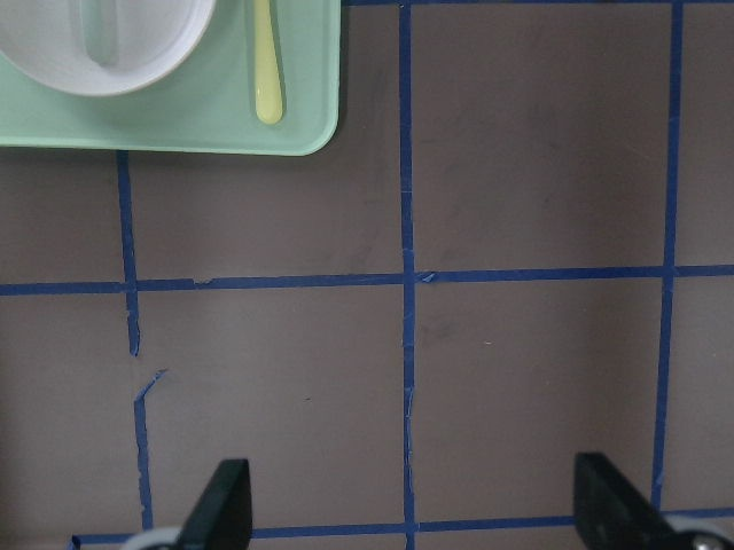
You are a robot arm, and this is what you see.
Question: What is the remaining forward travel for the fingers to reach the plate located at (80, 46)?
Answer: 11.7 inches.

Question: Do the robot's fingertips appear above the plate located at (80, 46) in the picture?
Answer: No.

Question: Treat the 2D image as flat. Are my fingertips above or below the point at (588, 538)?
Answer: Above.

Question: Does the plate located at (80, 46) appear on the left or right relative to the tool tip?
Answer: Left.

